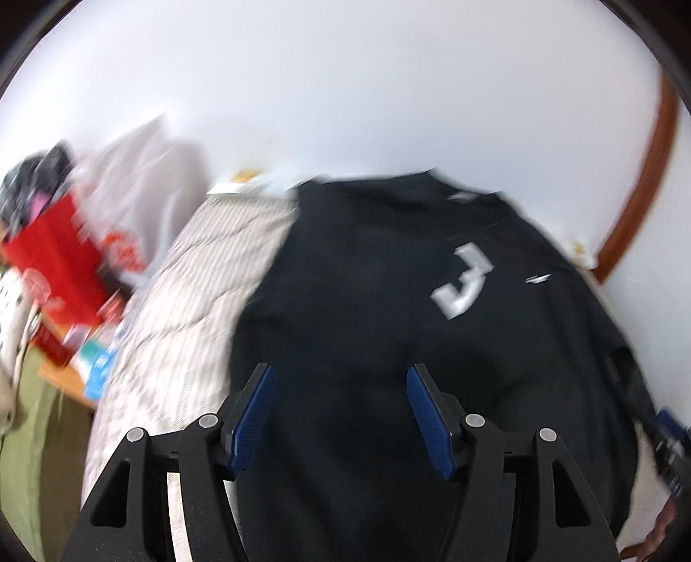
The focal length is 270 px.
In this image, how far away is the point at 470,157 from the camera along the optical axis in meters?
0.367

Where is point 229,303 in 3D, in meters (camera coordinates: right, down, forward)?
(-0.111, 0.004, 0.251)

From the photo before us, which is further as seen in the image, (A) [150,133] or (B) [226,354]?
(A) [150,133]

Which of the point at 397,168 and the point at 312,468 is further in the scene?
the point at 397,168

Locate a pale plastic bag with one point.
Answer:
(143,190)

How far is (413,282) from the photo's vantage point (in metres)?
0.264

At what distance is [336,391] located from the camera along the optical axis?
18.8 cm

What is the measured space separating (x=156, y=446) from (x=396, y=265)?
10.35 inches

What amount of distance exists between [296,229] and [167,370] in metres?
0.205

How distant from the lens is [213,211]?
354 mm

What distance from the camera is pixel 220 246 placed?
0.305 meters

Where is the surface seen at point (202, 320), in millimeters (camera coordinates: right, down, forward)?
(-134, 20, 232)

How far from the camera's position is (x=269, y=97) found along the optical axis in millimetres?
310

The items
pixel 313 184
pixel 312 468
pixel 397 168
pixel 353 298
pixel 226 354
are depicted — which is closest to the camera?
pixel 312 468

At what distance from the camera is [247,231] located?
1.082 feet

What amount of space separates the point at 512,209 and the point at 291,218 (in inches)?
14.74

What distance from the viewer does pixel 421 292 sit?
258mm

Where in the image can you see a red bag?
(56, 260)

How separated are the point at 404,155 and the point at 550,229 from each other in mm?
382
